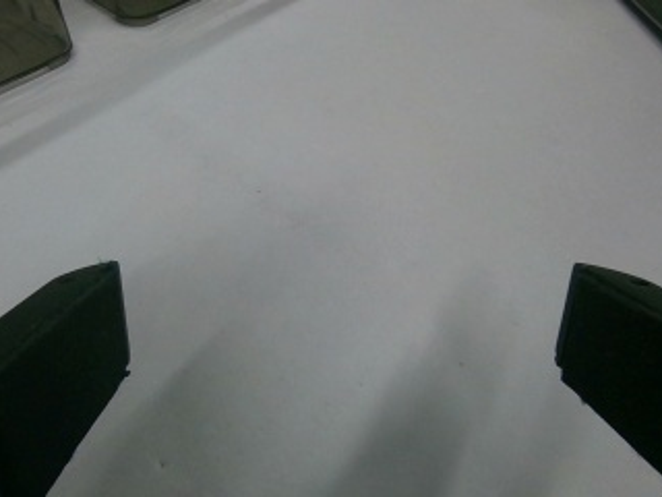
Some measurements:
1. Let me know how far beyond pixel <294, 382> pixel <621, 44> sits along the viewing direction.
around 132 mm
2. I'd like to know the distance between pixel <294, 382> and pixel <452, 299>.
around 55 mm
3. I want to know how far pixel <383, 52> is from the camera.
around 208 mm
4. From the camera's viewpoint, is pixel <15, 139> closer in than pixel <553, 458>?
no
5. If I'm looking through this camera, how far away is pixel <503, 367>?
around 131 mm
